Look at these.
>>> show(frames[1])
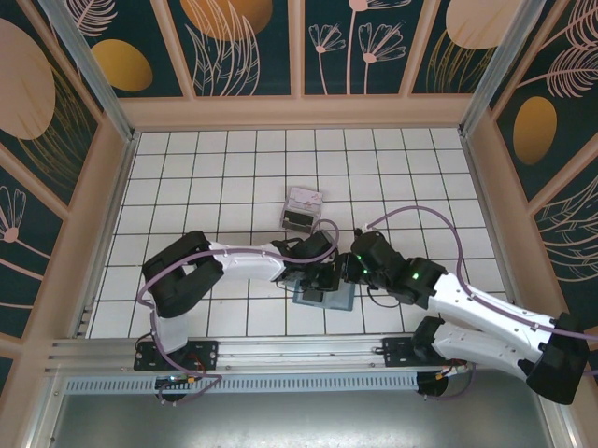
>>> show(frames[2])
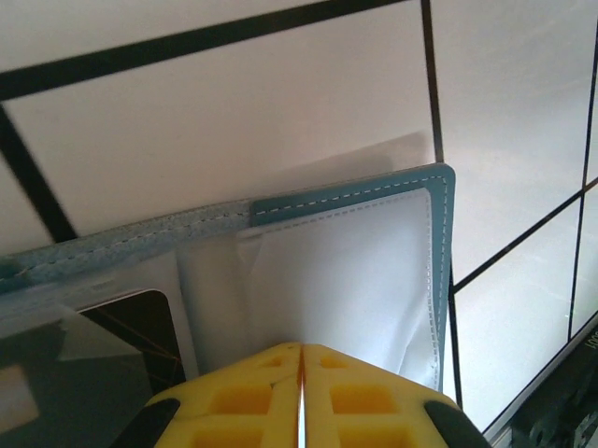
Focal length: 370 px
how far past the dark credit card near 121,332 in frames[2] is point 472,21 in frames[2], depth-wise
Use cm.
3.6 cm
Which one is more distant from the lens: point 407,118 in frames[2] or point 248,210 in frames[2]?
point 407,118 in frames[2]
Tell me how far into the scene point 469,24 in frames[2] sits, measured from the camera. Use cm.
10.7 cm
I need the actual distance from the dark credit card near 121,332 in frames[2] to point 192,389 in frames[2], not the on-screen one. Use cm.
1.8 cm
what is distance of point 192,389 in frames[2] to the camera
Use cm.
6.7 cm
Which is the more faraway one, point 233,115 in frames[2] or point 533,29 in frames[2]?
point 533,29 in frames[2]
